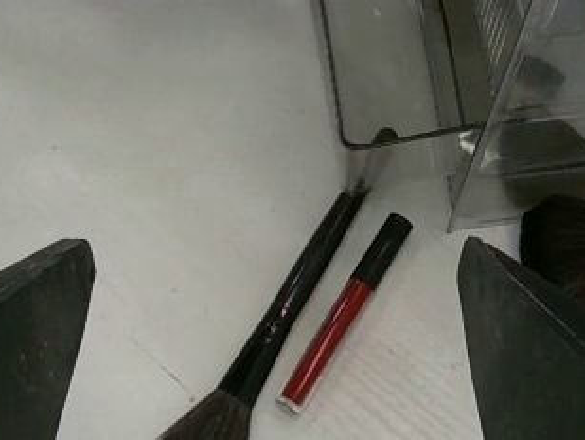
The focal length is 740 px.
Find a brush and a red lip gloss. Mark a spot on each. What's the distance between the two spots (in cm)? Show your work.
Brush: pixel (572, 241), depth ≈ 34.5 cm
Red lip gloss: pixel (394, 228), depth ≈ 35.6 cm
Offset in the image plane ≈ 8.2 cm
Depth offset = 35.6 - 34.5 = 1.1 cm
Straight-line distance = √(offset in the image plane² + depth offset²) = √(8.2² + 1.1²) = 8.3 cm
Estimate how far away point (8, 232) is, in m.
0.375
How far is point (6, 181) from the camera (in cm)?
38.7
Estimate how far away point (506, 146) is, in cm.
29.1
